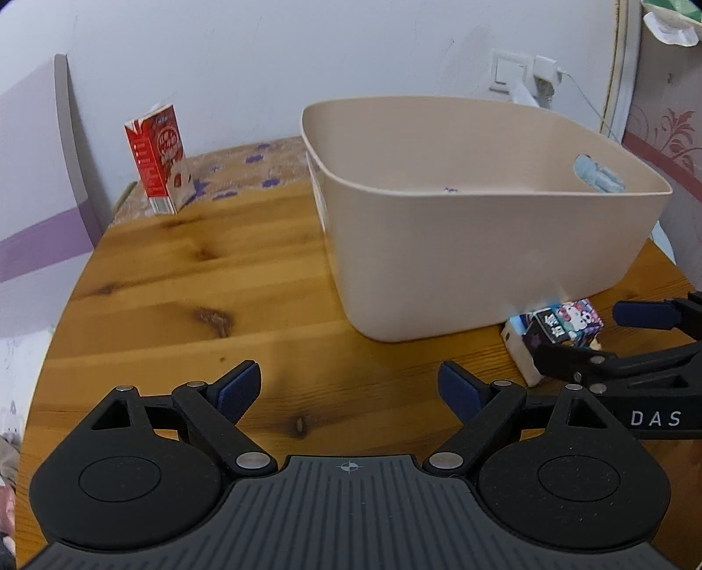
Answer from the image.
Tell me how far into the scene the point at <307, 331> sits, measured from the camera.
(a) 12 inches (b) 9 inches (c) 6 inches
b
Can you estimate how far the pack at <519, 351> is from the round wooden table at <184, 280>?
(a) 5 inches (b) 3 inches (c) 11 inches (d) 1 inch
c
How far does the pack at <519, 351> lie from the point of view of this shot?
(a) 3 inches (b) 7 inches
b
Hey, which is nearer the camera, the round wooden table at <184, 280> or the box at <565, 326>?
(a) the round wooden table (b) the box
b
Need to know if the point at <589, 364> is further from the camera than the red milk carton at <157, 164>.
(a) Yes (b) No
b
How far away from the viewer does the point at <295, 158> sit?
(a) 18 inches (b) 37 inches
a
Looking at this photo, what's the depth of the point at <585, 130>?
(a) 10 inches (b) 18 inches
a
